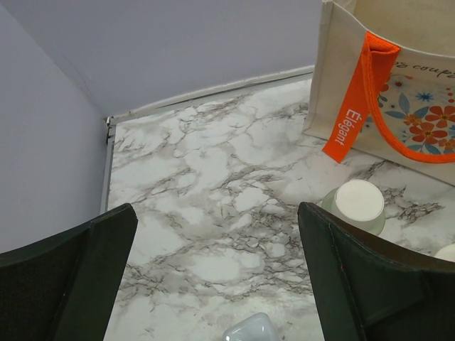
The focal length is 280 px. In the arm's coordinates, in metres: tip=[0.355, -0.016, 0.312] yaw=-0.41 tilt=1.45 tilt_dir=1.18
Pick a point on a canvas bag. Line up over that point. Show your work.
Canvas bag: pixel (387, 110)
Where the gripper would land: (260, 298)
Offset right in the picture ≈ 0.216 m
Offset up in the picture ≈ 0.239 m
Picture right, in the arm's axes = (cos(yaw), sin(yaw)) = (cos(-0.41), sin(-0.41)) = (0.917, -0.399)
Picture up, in the arm's axes = (-sin(yaw), cos(yaw)) = (0.399, 0.917)
Move = offset right × picture right + offset up × picture up = 0.216 × (0.917, -0.399) + 0.239 × (0.399, 0.917) = (0.293, 0.133) m
Target = tip + move = (0.355, -0.016) + (0.293, 0.133) = (0.648, 0.117) m
Distance to move = √(0.293² + 0.133²) = 0.322 m
Lined up to begin with (within 0.02 m)? 0.322 ≥ 0.02, so no
